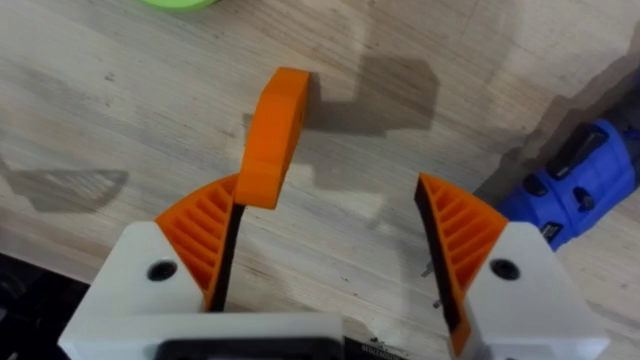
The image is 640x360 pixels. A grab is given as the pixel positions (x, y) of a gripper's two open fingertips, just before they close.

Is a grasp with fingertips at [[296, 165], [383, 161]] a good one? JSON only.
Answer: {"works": false, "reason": "finger_hits_object"}

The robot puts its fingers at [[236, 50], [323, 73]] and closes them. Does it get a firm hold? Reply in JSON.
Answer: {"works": false, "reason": "misses"}

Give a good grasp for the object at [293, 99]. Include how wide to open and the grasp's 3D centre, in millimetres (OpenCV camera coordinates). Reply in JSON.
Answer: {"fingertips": [[231, 135], [311, 149]], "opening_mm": 42, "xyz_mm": [-27, -17, 188]}

